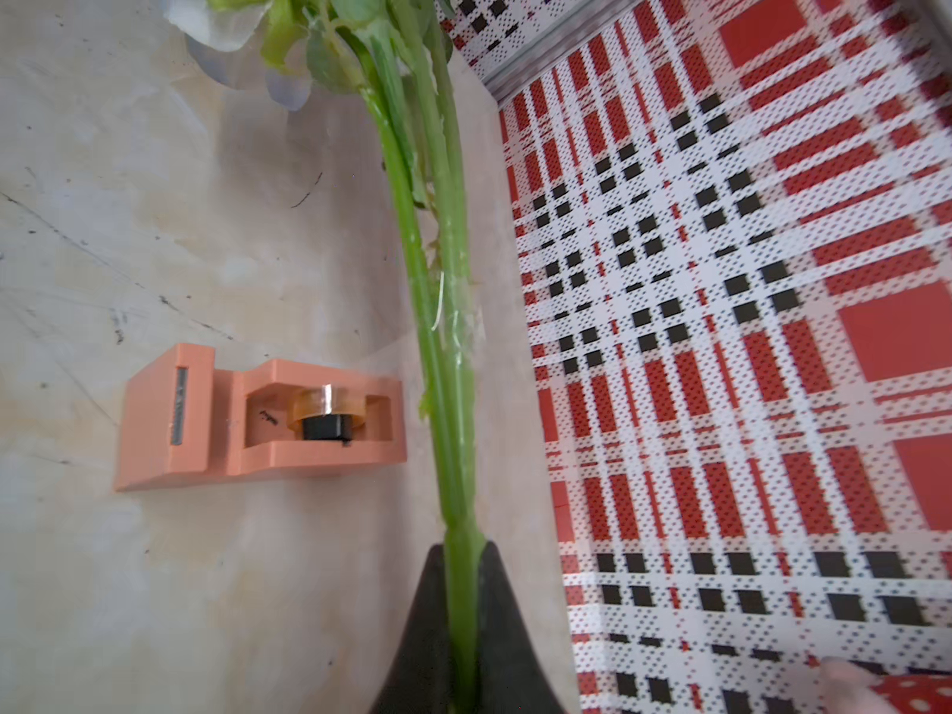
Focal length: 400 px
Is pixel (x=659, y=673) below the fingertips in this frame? Yes.
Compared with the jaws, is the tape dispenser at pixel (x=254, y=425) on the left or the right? It's left for the tape dispenser at pixel (x=254, y=425).
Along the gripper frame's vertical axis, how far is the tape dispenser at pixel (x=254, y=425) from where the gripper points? Move 26 mm down.
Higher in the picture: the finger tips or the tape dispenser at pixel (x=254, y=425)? The tape dispenser at pixel (x=254, y=425) is higher in the picture.
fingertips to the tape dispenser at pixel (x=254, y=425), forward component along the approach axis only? 91 mm forward.
